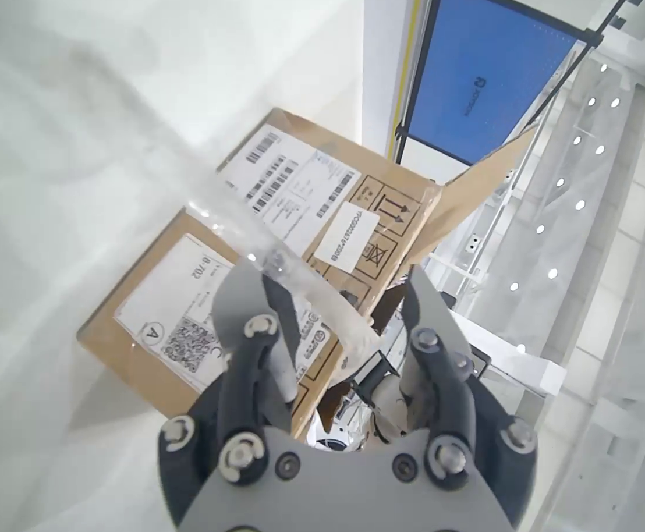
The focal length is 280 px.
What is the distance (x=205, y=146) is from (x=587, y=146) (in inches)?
284.84

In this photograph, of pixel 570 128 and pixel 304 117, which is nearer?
pixel 304 117

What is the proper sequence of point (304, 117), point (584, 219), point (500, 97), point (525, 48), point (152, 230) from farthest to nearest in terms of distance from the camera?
point (584, 219) → point (500, 97) → point (525, 48) → point (304, 117) → point (152, 230)

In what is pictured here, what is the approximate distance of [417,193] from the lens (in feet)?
0.630

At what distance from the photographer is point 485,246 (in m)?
5.905

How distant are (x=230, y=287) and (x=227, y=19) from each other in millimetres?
167

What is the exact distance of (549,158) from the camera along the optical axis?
5136mm

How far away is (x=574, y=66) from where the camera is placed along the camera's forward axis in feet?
5.112

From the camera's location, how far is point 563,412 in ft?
13.699

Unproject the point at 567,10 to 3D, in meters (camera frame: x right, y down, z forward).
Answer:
(1.404, -1.495, 1.347)

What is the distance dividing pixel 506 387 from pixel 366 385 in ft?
22.087

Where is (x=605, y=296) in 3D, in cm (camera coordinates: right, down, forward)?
(489.4, 53.1, 421.5)

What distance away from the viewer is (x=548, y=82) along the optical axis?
1748mm

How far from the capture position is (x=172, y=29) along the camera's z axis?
14.4 cm

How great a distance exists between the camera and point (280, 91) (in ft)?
0.786

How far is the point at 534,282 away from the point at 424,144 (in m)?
4.109

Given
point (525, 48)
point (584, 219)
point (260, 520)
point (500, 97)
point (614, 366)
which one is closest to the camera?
point (260, 520)

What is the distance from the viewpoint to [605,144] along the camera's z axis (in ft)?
14.903

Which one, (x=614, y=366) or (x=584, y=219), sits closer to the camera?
(x=614, y=366)

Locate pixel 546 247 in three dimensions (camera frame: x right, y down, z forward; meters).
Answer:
(4.404, -0.364, 5.046)

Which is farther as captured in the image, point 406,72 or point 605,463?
point 605,463

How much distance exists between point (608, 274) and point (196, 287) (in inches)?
254.63

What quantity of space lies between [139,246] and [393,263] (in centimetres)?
17.4
